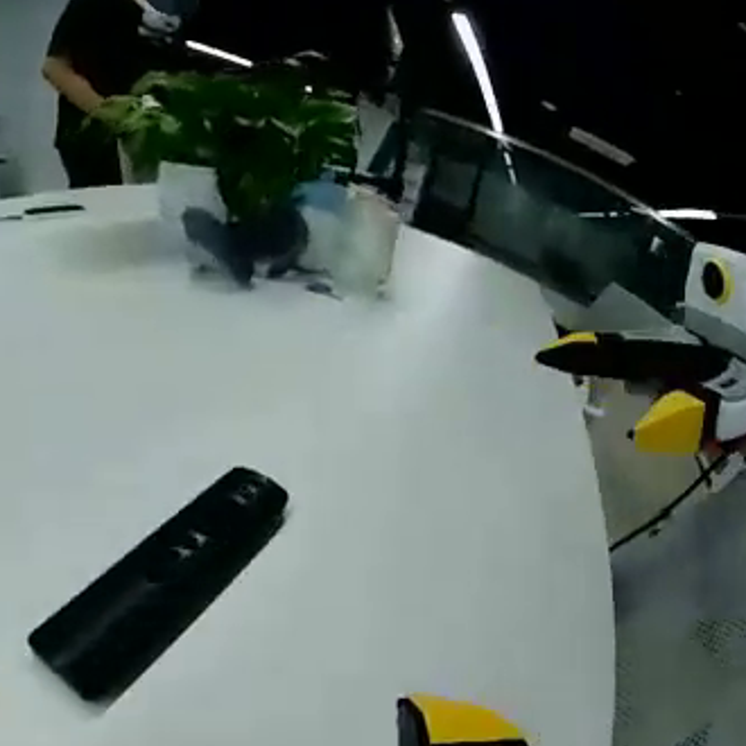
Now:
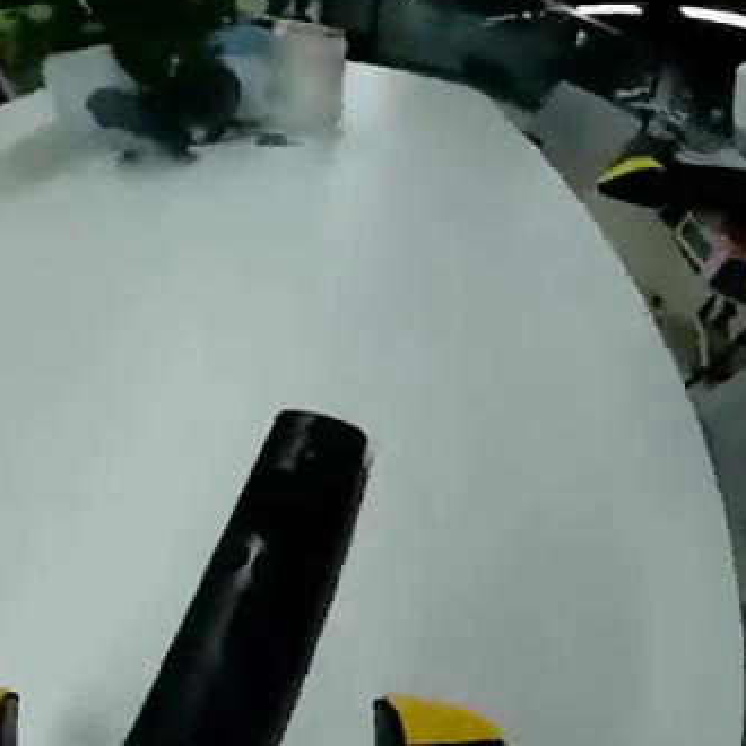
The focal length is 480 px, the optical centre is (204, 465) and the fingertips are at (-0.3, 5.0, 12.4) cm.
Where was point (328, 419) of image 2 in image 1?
[267, 477]
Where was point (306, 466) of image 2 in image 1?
[249, 502]
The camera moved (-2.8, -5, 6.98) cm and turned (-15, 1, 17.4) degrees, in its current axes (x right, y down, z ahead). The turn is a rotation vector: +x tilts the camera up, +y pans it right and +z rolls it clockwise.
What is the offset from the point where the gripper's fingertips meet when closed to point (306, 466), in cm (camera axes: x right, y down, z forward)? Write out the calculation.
Same point in image 1: (249, 502)
Lens distortion: small
Corrected for the turn = (249, 502) rotated by (15, -1, -17.4) degrees = (231, 363)
Parallax in y = 363 - 466 = -103 px
Pixels from centre = 363 - 465 = -102 px
Depth = (focal length · move down - pixels from centre · move ahead) / parallax = (480 · (-5) - (-102) · 6.98) / (-103) = (-2400 - (-711.96)) / (-103) = -1688.04 / (-103) = 16.4 cm
Right of the camera = (x - centre x) · depth / focal length = (306 - 204) · 16.4 / 480 = 3.5 cm
Down from the camera = (y - centre y) · depth / focal length = (466 - 465) · 16.4 / 480 = 0.0 cm
From the fingertips = (right, down, depth) - fingertips = (3.5, 0.0, 16.4) - (-0.3, 5.0, 12.4) = (3.8, -5.0, 4.0) cm
Would closing now pinch that exact spot? no
